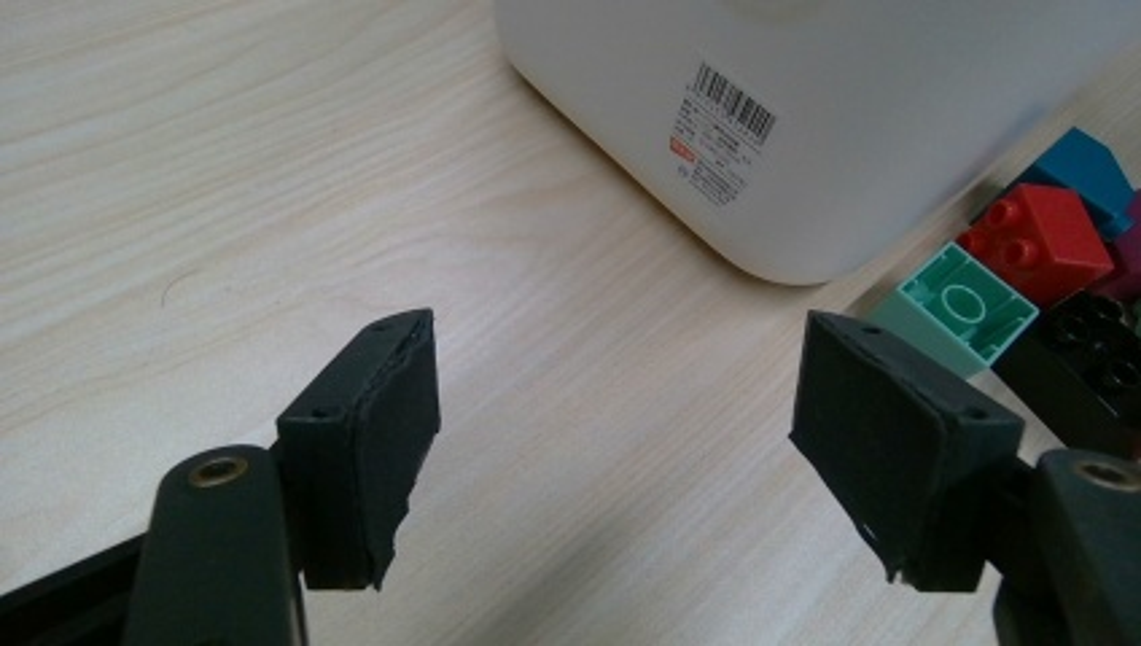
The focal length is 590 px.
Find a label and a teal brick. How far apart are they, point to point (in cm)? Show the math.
Label: pixel (722, 125), depth ~ 15.0 cm
Teal brick: pixel (956, 313), depth ~ 16.8 cm
Difference across the image ~ 8.7 cm
Depth difference = 16.8 - 15.0 = 1.8 cm
Total distance = sqrt(difference across the image**2 + depth difference**2) = sqrt(8.7**2 + 1.8**2) = 8.9 cm
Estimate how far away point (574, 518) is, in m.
0.15
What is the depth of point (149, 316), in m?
0.16
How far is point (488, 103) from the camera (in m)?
0.22
